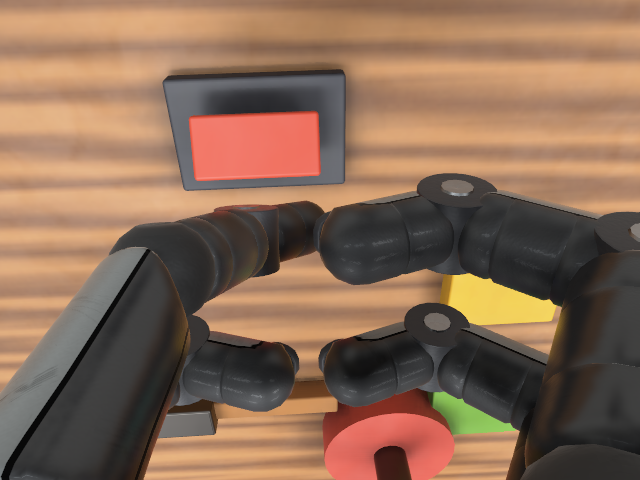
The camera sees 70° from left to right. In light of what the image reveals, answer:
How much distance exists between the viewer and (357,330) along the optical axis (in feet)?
1.09

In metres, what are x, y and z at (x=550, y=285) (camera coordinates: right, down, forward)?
(0.041, 0.008, 0.081)

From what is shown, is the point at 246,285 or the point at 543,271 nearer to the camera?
the point at 543,271

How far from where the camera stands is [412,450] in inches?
14.25

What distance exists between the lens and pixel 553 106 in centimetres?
25.0

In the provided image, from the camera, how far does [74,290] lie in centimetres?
29.8

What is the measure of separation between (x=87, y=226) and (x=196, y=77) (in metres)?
0.12

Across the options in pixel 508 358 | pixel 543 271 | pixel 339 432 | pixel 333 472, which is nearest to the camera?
pixel 543 271

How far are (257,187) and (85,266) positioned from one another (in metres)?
0.13

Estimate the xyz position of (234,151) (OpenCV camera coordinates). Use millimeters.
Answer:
(-40, -41, 213)

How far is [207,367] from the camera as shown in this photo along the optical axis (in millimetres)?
106

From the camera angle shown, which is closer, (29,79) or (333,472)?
(29,79)

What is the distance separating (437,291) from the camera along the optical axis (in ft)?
1.03

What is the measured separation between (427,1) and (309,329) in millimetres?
217

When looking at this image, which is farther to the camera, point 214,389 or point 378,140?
point 378,140

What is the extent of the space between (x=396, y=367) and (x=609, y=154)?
0.24m

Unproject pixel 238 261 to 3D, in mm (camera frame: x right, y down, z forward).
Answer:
(-17, 4, 94)

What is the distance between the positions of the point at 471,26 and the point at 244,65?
0.376 ft

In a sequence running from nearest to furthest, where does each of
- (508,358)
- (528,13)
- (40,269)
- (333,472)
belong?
(508,358)
(528,13)
(40,269)
(333,472)

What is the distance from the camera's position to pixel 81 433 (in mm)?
48

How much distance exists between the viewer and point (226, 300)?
12.19 inches

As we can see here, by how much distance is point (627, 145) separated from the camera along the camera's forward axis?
10.44 inches

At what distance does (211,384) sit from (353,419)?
0.865ft
